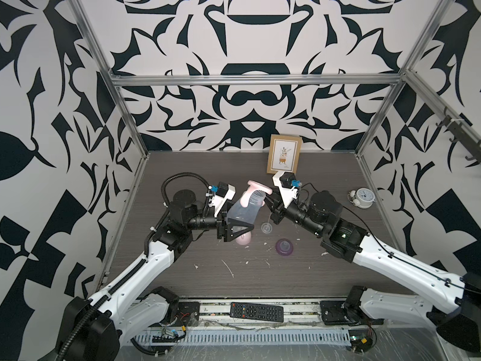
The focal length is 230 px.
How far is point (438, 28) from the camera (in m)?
0.784
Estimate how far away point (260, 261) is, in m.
0.867
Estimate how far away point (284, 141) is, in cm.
106.0
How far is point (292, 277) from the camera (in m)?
0.841
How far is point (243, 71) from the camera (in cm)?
93.8
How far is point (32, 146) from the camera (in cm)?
60.4
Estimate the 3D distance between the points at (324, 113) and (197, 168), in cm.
68.6
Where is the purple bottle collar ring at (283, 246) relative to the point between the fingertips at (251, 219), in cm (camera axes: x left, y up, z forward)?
-13.3, -14.4, 21.7
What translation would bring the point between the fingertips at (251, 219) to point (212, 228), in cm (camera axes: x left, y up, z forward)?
10.8, -1.8, -3.0
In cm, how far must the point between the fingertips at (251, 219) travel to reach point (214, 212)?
11.4
